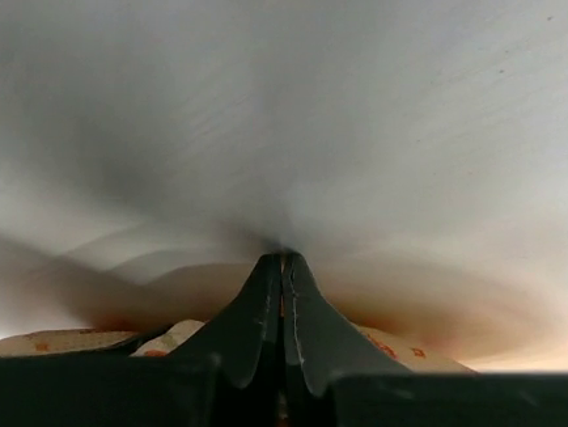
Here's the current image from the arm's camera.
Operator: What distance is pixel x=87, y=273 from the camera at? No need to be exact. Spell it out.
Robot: Seven inches.
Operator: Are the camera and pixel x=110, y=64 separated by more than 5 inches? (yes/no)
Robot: No.
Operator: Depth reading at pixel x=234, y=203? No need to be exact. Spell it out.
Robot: Four inches.
